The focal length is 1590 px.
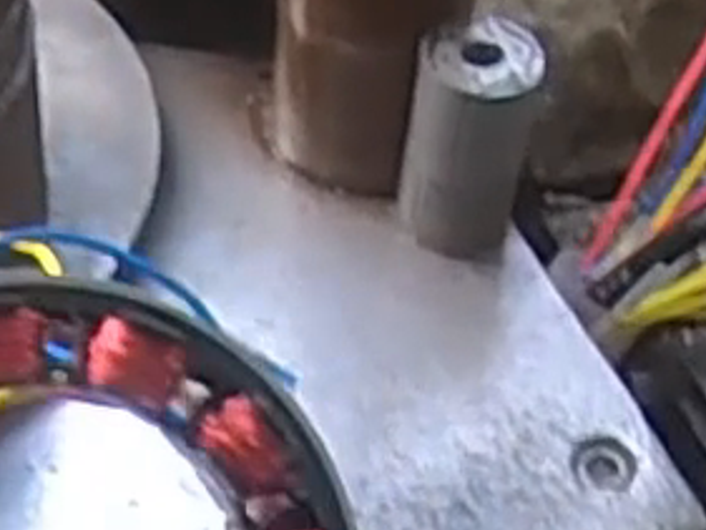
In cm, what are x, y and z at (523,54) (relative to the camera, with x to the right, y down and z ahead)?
(5.3, -6.6, 49.6)

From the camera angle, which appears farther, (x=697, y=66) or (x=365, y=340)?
(x=697, y=66)

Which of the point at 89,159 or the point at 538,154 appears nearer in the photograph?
the point at 89,159

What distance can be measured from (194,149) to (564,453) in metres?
0.171

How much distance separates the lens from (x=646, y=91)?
0.709 meters

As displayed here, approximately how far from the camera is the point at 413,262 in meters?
0.530

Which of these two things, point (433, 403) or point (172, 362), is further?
point (433, 403)

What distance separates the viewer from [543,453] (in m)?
0.479

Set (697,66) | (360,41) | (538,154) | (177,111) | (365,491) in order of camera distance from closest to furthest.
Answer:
1. (365,491)
2. (360,41)
3. (177,111)
4. (697,66)
5. (538,154)

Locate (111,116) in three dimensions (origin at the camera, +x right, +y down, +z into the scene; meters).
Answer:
(-0.081, -0.050, 0.530)

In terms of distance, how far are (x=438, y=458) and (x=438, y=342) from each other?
4.7cm

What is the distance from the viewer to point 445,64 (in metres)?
0.487

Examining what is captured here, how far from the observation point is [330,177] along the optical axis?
549 millimetres

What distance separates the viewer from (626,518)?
464 mm

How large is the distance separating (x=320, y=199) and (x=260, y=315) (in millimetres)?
60

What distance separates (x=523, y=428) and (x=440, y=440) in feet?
0.089

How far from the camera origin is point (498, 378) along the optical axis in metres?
0.497

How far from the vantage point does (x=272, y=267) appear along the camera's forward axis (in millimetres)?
521

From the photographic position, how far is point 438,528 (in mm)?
455

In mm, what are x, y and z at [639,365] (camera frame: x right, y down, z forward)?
(112, 39, 626)

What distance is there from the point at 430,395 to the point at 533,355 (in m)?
0.038

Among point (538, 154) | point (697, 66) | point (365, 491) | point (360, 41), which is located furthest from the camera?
point (538, 154)

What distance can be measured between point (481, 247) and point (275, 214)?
7.1 cm
